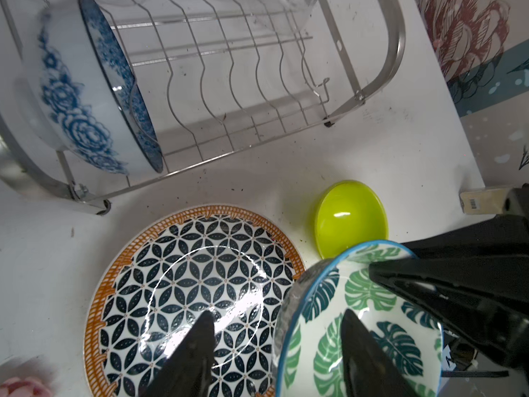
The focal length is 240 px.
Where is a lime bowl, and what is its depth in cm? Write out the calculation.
Pixel: (350, 221)
Edges: (314, 227), (381, 203)
Size in the image = sqrt((381 - 314)**2 + (227 - 203)**2) = 71 px
Physical size ~ 9.1 cm
Depth = focal length * physical size / size in the image = 240 * 9.1 / 71 = 30.8 cm
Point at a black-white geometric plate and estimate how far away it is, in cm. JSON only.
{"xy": [214, 260], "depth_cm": 25.5}
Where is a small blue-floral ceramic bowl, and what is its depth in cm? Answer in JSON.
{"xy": [82, 79], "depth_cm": 12.5}
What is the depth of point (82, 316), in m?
0.226
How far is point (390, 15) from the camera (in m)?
0.237
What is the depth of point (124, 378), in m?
0.207
